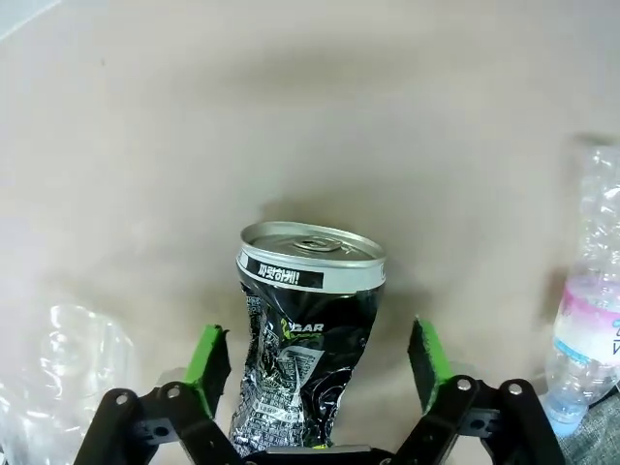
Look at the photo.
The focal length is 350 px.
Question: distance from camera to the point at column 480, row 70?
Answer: 13.3 centimetres

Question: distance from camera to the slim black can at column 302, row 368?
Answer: 12.2 centimetres

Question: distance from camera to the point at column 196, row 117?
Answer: 13.9 centimetres

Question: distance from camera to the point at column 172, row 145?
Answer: 14.1 centimetres

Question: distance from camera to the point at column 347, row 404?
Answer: 18.4 centimetres

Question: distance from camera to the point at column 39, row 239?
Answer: 15.2 centimetres

